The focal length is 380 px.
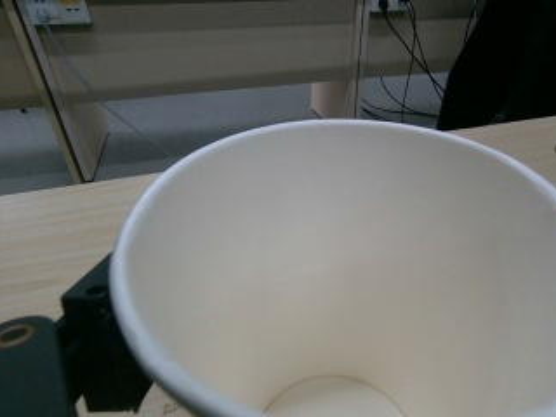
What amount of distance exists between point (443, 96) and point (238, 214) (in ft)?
5.134

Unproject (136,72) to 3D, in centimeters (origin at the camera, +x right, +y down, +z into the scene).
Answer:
(-52.3, -50.7, 144.4)

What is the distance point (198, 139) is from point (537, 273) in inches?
75.39

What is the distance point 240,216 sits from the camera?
10.2cm

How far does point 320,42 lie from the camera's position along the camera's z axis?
5.045 ft

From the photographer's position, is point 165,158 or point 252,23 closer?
point 252,23

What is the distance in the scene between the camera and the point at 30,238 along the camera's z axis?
10.01 inches

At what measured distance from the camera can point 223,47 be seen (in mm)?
1462

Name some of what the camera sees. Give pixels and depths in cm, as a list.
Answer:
- cup (358, 268): 12.6 cm

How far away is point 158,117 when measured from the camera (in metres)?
2.144

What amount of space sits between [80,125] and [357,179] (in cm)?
170.7

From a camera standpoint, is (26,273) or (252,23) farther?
(252,23)

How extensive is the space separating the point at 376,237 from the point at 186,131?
197.4cm

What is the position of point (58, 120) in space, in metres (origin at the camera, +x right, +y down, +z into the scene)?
(-0.811, -0.325, 1.462)

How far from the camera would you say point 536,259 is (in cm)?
7.7

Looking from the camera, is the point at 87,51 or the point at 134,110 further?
the point at 134,110

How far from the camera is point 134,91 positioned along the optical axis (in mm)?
1484

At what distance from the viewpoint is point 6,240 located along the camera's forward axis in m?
0.253
